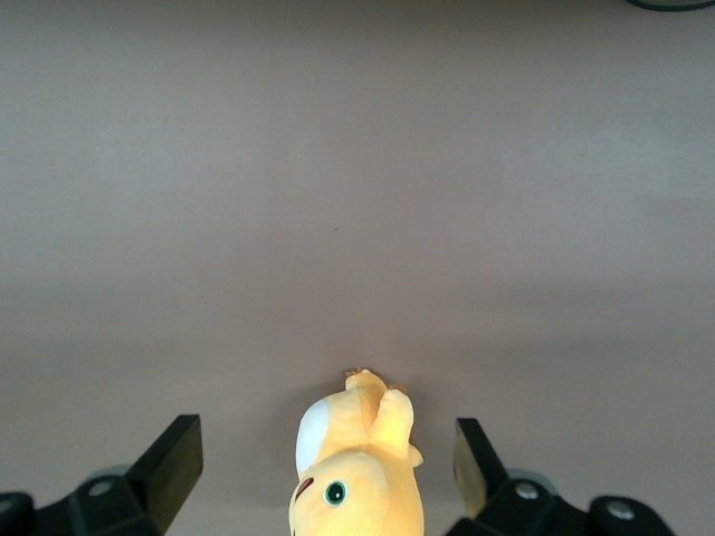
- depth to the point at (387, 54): 0.507 m
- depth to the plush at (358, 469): 0.400 m
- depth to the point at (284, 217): 0.529 m
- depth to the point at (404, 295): 0.537 m
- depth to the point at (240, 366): 0.553 m
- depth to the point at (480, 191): 0.522 m
